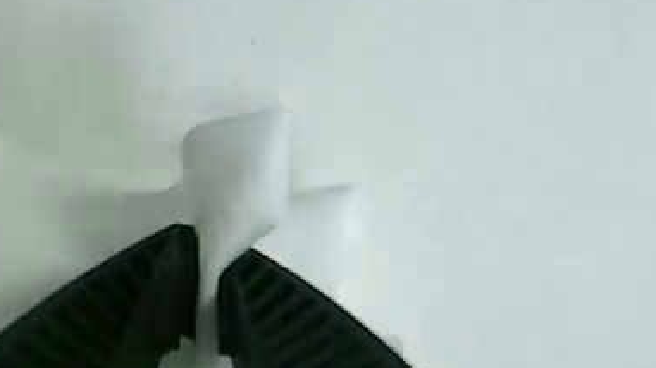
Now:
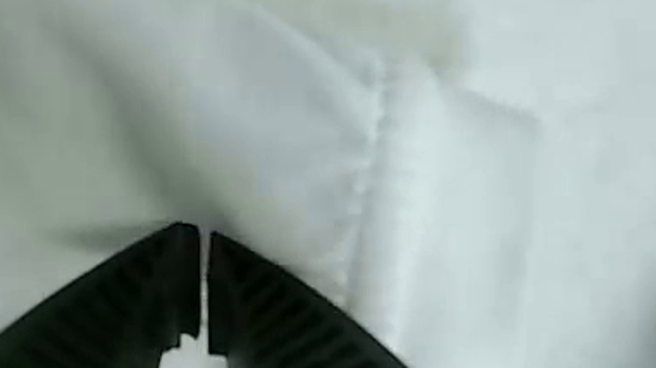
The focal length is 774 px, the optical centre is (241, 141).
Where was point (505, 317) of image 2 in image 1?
out of view
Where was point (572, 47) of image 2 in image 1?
out of view
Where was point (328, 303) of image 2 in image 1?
on the gripper
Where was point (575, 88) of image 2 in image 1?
out of view
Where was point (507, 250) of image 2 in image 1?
out of view
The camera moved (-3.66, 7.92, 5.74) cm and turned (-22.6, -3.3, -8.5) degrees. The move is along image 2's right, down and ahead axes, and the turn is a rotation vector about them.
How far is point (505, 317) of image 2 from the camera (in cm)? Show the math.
In image 1: out of view, so can't triangulate
Depth by eye ~ 14.2 cm
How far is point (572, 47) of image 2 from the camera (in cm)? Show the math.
In image 1: out of view, so can't triangulate
Depth by eye ~ 13.1 cm
